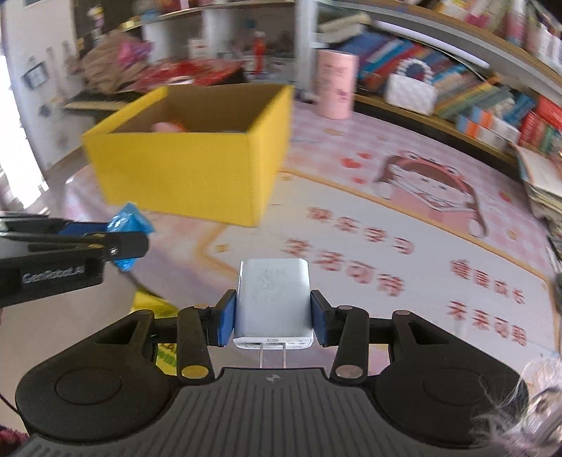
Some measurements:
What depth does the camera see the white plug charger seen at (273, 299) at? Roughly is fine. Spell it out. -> Five inches
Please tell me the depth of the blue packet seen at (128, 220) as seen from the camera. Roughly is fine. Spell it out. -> Seven inches
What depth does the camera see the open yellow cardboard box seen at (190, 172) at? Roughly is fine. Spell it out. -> Ten inches
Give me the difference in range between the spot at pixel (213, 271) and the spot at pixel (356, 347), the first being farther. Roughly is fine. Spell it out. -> Eight inches
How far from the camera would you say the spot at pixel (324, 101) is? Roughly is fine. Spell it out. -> Twenty-one inches
